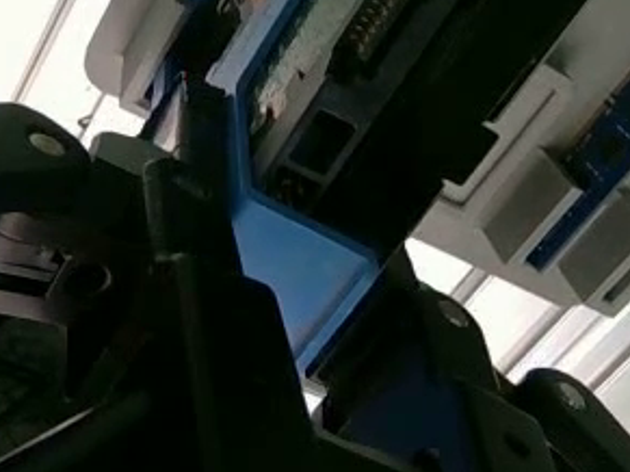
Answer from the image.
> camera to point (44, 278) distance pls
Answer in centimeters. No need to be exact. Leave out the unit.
11
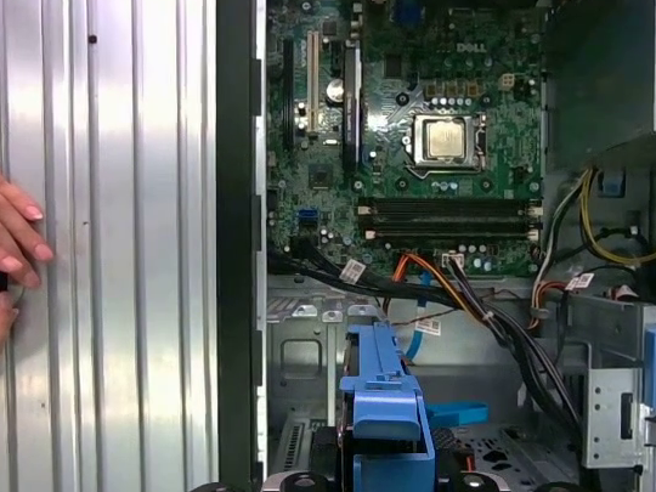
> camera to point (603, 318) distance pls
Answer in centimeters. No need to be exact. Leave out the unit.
32
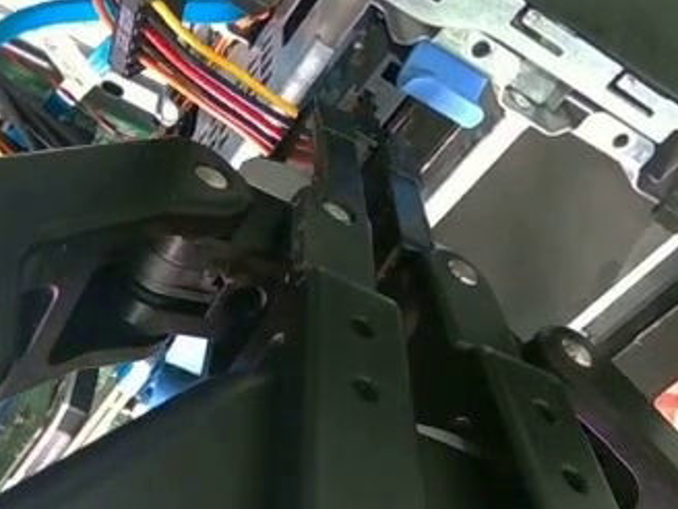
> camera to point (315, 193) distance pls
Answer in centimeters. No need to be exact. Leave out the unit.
13
